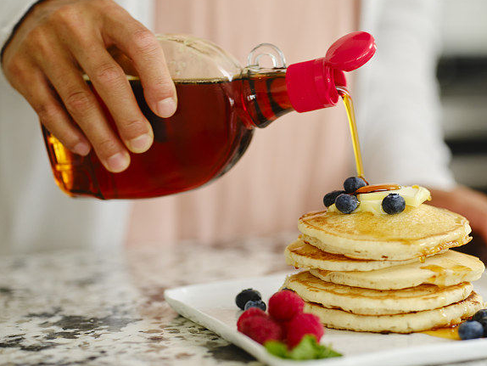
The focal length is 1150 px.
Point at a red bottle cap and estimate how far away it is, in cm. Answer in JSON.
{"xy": [327, 72], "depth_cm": 65.5}
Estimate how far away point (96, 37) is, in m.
0.680
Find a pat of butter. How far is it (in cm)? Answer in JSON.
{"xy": [378, 197], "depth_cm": 68.4}
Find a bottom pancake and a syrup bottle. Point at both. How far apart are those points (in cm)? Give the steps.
Bottom pancake: at (400, 319), depth ~ 63.5 cm
Syrup bottle: at (209, 114), depth ~ 69.6 cm
Offset across the image ~ 16.3 cm
Depth offset = 69.6 - 63.5 = 6.1 cm
Straight-line distance = sqrt(offset across the image**2 + depth offset**2) = sqrt(16.3**2 + 6.1**2) = 17.4 cm
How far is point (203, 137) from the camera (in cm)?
70.1
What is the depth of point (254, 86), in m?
0.695
